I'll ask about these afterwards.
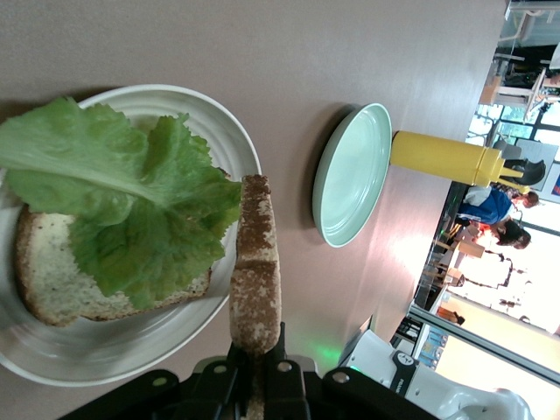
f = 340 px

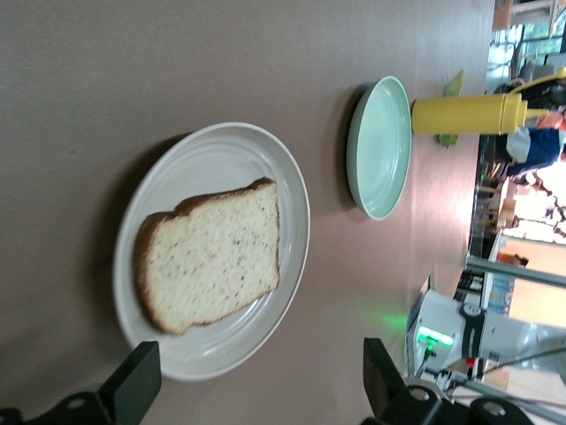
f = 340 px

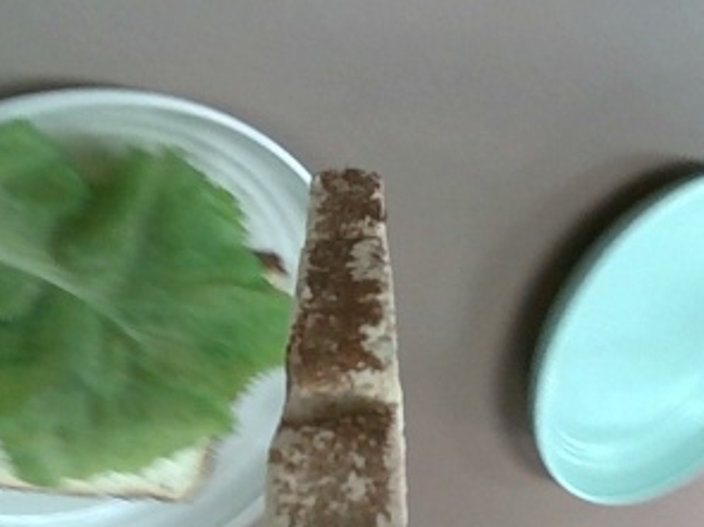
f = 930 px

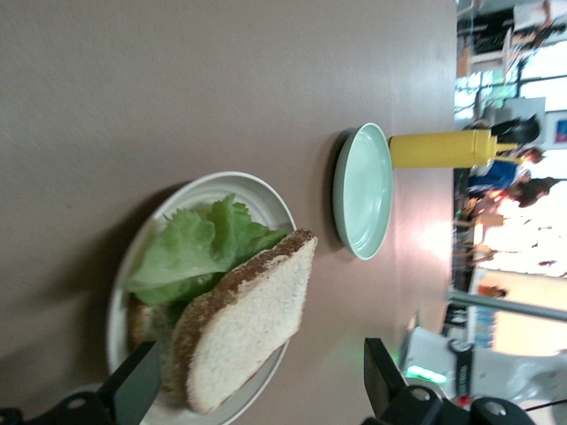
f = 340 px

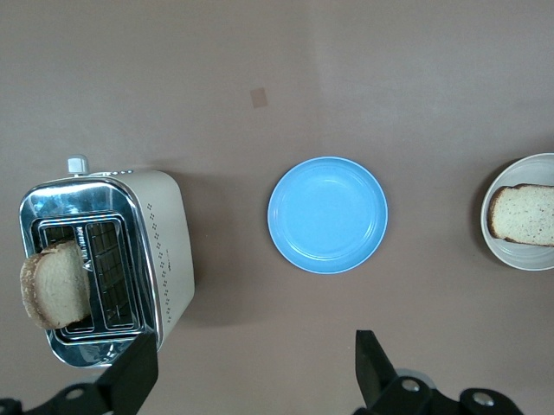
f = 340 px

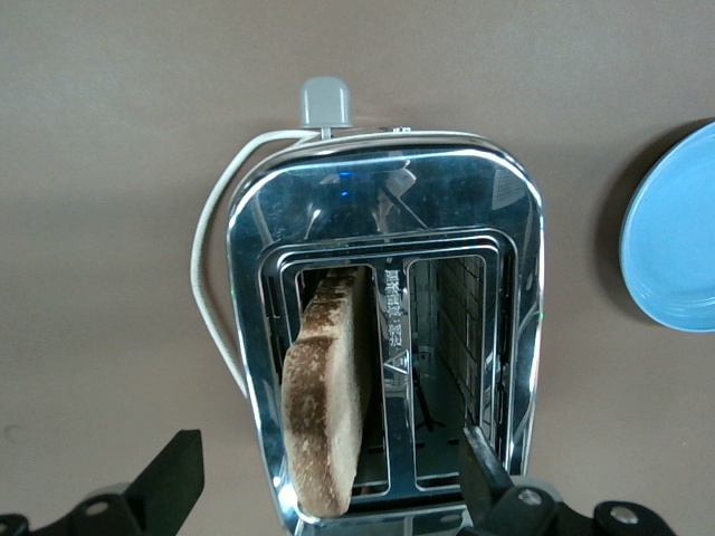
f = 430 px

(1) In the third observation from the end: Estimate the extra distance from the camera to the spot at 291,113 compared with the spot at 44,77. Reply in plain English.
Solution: By about 19.2 cm.
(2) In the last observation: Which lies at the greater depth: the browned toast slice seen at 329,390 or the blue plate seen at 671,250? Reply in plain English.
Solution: The blue plate is farther.
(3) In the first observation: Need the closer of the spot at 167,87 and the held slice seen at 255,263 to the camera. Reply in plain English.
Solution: That's the held slice seen at 255,263.
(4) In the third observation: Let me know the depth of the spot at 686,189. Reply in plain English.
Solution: 43.3 cm, roughly.
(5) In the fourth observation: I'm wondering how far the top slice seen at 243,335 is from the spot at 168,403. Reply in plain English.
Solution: Roughly 7.1 cm in a straight line.
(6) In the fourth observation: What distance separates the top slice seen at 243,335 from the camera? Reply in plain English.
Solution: Maybe 23.9 cm.
